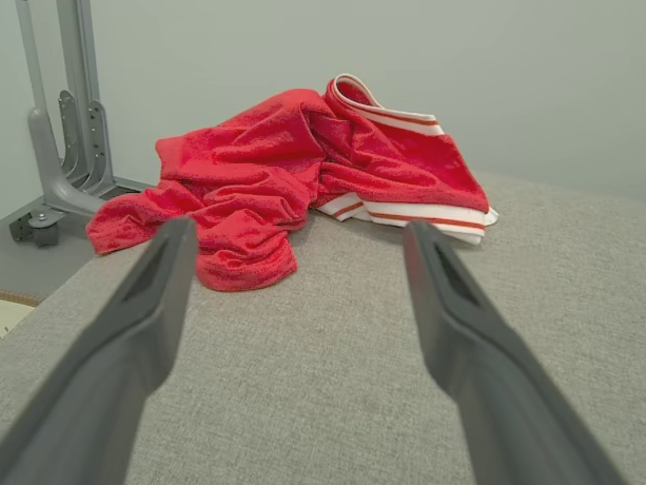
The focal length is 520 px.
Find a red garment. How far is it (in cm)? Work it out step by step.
Pixel: (338, 154)
Edges: (89, 224), (456, 149)
Size in the image = sqrt((456 - 89)^2 + (224 - 149)^2) = 375 px
Real size: about 28.4 cm
Depth = focal length * real size / size in the image = 520 * 28.4 / 375 = 39.4 cm
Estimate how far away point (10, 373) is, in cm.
28.1
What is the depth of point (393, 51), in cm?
78.4
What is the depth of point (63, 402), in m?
0.066
